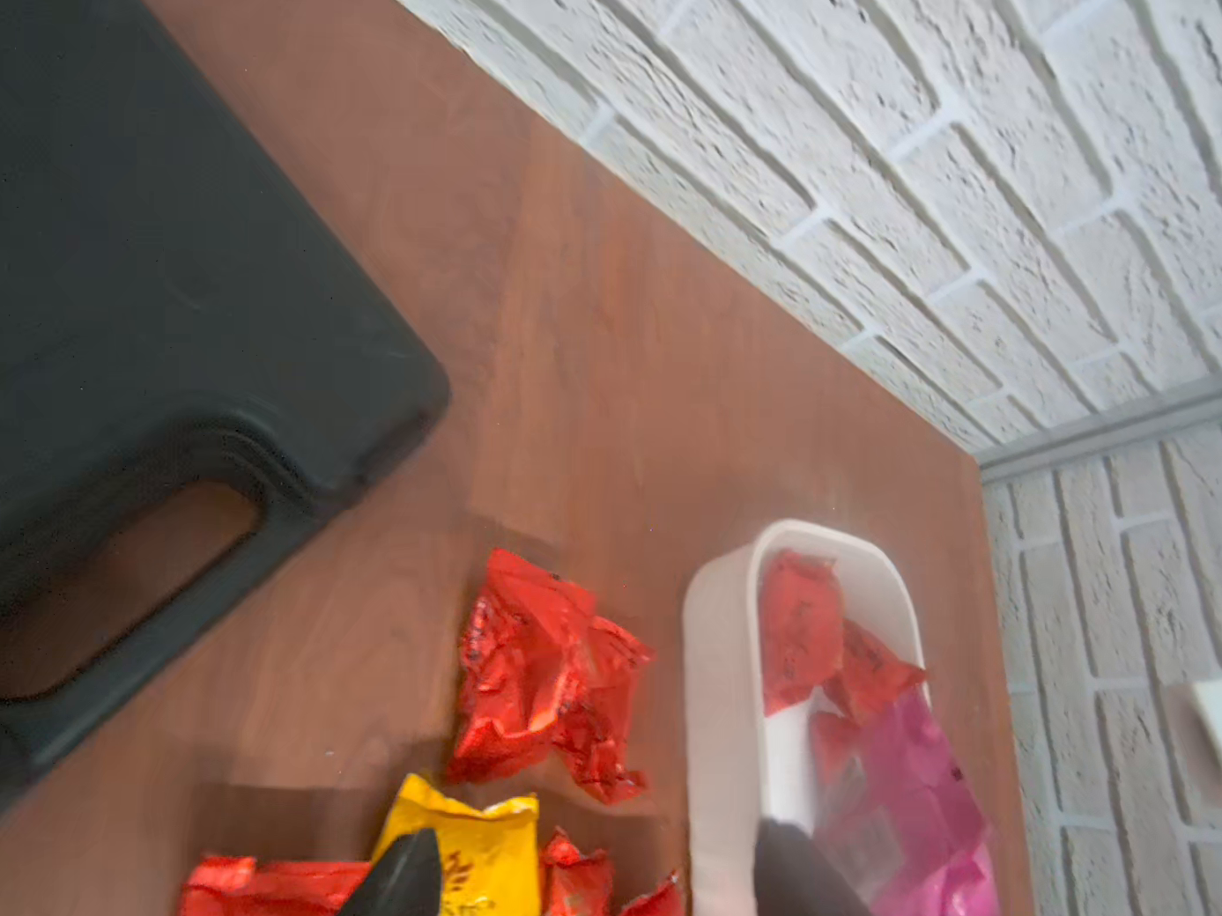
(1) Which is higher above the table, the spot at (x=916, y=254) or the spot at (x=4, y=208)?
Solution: the spot at (x=916, y=254)
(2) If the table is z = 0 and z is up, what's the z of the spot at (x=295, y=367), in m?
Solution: around 0.068 m
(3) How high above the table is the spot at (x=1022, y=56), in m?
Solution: around 0.201 m
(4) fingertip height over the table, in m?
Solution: around 0.178 m
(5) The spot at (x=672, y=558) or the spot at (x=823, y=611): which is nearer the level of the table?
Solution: the spot at (x=672, y=558)
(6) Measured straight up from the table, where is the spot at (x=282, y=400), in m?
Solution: around 0.068 m
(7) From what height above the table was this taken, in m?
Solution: around 0.265 m
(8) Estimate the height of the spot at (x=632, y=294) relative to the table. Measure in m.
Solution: around 0.000 m
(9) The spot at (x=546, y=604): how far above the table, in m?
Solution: around 0.035 m
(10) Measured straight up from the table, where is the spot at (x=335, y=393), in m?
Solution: around 0.068 m
